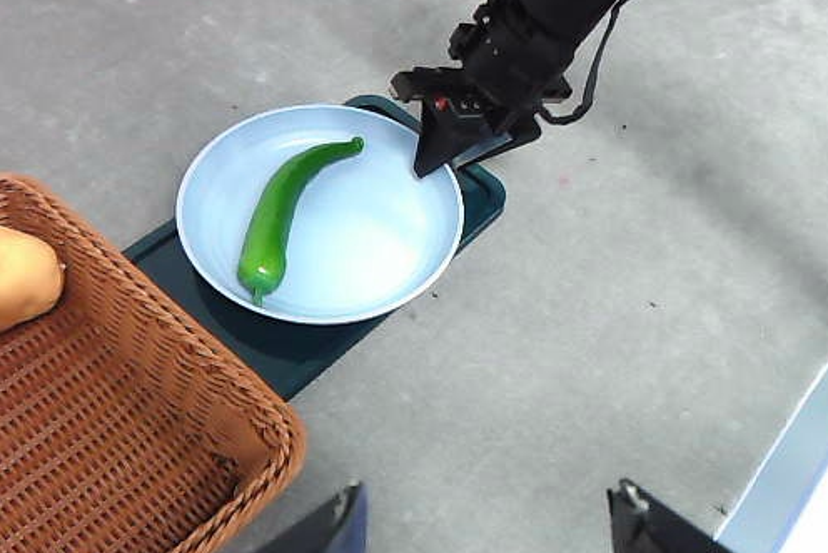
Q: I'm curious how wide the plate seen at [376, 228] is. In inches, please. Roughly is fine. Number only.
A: 8
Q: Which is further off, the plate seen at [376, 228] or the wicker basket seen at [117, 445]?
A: plate
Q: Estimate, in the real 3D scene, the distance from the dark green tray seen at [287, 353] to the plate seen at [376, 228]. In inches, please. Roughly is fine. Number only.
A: 5
